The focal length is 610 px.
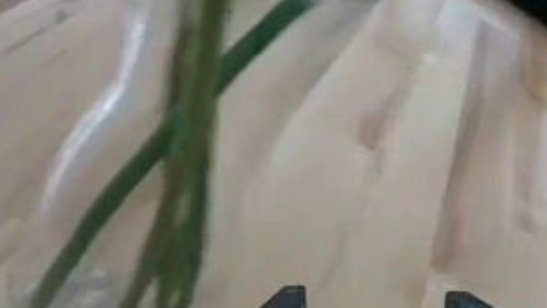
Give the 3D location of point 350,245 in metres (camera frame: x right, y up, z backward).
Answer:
(0.034, -0.040, -0.262)

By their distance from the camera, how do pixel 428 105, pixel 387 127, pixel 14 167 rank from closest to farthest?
1. pixel 14 167
2. pixel 387 127
3. pixel 428 105

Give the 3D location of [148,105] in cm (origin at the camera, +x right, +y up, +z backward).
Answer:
(-2.4, 0.9, -11.9)

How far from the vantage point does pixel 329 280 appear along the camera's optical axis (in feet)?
0.796

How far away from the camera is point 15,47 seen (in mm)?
267

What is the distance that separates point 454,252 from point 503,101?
0.626 ft

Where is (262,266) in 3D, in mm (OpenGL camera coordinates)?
(-4, -44, -235)

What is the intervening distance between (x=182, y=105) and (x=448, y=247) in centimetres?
20.9

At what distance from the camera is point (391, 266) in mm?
264

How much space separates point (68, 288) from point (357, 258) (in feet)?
0.456

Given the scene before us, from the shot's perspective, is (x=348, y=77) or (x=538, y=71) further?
(x=538, y=71)

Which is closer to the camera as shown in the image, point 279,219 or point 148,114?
point 148,114

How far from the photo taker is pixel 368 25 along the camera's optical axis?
43.3 cm

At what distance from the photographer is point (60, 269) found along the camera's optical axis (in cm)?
14.5

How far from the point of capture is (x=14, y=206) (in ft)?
0.689

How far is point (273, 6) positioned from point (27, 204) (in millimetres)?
146

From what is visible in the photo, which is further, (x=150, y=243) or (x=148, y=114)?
(x=150, y=243)

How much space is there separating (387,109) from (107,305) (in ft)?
0.788

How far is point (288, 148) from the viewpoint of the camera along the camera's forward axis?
11.61 inches

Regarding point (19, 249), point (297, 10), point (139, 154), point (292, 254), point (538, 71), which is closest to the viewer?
point (297, 10)

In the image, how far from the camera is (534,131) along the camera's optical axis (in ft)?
1.390

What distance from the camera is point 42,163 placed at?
22.8cm
